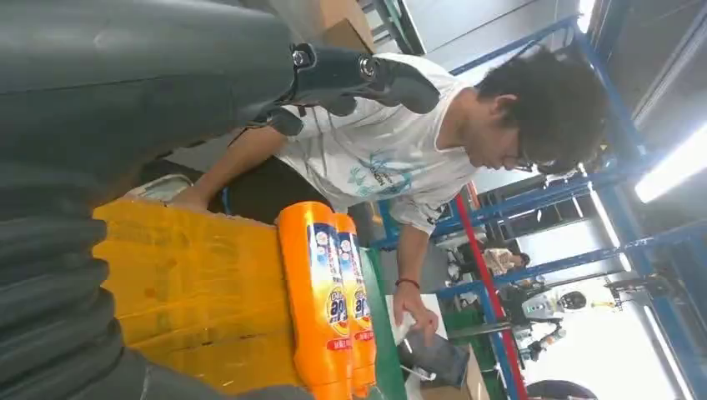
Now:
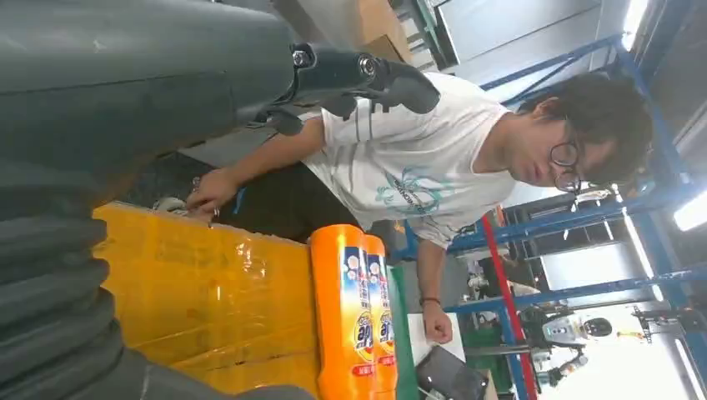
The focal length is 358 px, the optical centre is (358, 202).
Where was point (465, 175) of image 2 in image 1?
[430, 153]
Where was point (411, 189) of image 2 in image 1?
[381, 171]
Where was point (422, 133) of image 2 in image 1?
[386, 110]
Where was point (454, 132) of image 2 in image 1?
hidden
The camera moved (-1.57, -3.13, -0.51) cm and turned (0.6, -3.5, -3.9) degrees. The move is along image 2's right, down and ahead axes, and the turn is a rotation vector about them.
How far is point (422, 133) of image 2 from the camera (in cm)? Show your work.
Match in image 1: (386, 110)
Lens distortion: small
Without the rotation = (386, 110) rotated by (-0.6, 3.5, 3.9) degrees = (414, 116)
Parallax in y = 116 − 133 = -17 px
Pixels from centre = 116 − 202 = -86 px
Depth = (focal length × move down − pixels from centre × move ahead) ÷ parallax = (358 × (-3.13) − (-86) × (-0.51)) ÷ (-17) = (-1120.54 − 43.86) ÷ (-17) = -1164.4 ÷ (-17) = 68.5 cm
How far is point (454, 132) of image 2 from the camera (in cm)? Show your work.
Match in image 1: hidden, so can't triangulate
Estimated depth ≈ 66.6 cm
